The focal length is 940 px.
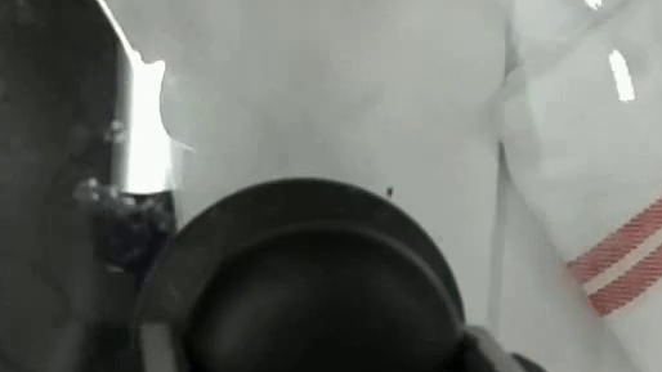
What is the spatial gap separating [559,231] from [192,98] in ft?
0.472

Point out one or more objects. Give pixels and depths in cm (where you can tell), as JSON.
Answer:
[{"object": "black knob", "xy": [313, 321], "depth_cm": 15.4}, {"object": "glass lid", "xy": [5, 201]}]

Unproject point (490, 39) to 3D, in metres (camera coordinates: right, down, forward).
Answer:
(0.055, -0.052, 0.367)

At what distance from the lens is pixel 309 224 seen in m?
0.163

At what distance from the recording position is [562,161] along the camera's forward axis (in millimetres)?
371

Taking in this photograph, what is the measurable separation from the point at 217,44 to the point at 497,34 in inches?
4.01

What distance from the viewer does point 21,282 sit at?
0.647ft

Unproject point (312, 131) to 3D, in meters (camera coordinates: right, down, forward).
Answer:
(-0.008, -0.019, 0.350)

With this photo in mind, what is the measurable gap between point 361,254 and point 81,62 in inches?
3.21

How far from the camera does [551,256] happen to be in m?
0.376

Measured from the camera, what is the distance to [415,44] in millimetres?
360

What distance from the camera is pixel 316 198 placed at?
0.560 ft

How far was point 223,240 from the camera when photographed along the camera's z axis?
0.163m

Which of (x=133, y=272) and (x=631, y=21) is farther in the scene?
(x=631, y=21)

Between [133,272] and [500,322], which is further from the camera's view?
[500,322]

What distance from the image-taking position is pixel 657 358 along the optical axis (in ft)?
1.250

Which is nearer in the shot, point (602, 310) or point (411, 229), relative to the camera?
point (411, 229)
